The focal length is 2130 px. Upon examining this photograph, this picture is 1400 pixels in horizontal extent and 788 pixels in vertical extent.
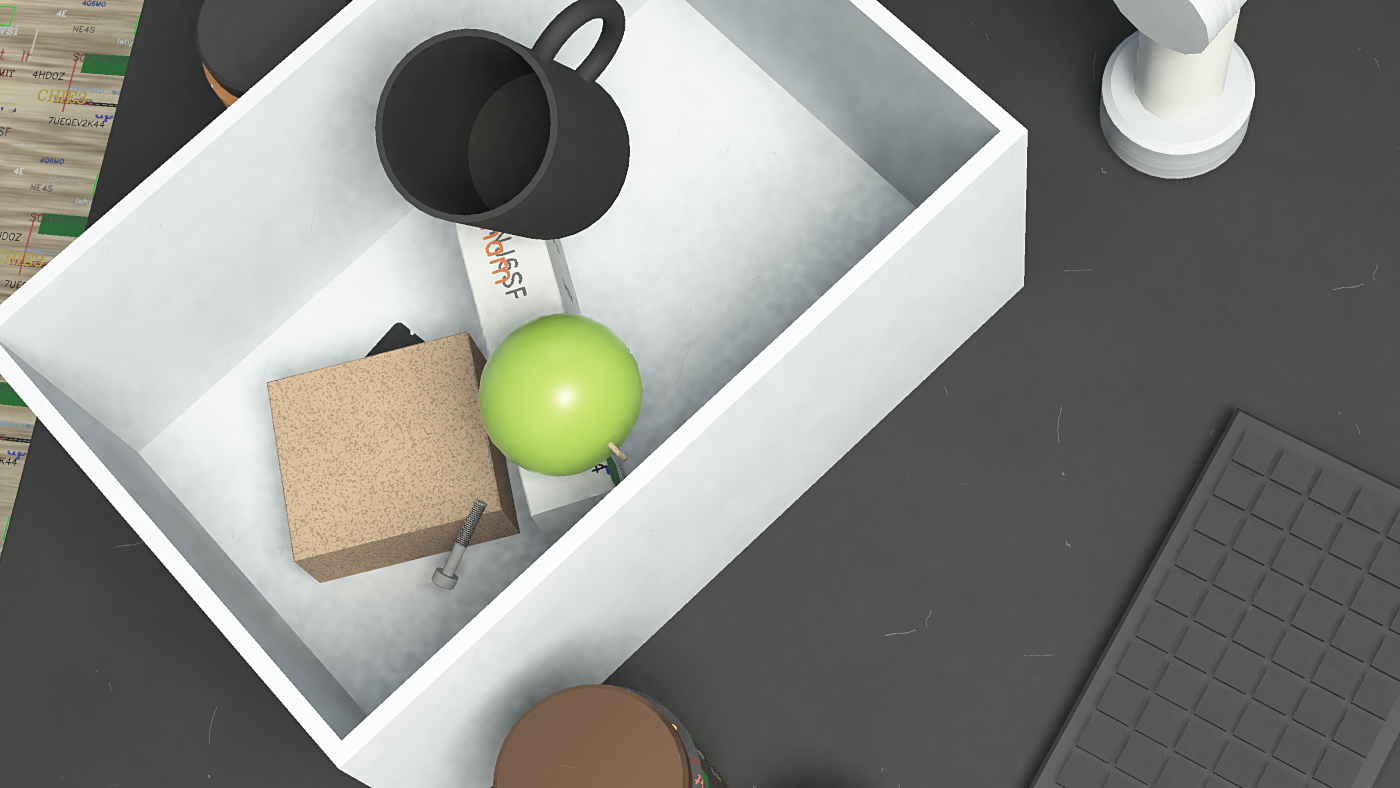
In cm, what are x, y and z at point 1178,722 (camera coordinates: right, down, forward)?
(21.2, 14.6, 94.4)

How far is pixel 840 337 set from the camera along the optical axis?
89.7cm

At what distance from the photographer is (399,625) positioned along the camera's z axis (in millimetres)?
1022

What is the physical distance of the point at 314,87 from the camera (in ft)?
3.142

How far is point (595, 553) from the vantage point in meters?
0.867

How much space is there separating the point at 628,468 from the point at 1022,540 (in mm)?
192

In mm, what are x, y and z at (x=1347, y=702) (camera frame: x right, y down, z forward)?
(286, 136, 940)

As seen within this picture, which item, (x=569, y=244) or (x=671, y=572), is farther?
(x=569, y=244)

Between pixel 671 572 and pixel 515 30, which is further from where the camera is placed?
pixel 515 30

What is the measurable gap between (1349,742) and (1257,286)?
0.738 feet

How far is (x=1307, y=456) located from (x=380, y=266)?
0.465 metres

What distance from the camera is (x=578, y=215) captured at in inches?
37.18

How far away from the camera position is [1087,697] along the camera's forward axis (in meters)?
0.956

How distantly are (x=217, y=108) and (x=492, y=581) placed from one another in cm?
31.0

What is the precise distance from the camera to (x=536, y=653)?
903 millimetres

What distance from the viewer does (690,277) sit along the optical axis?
1062mm

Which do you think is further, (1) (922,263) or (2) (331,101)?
(2) (331,101)
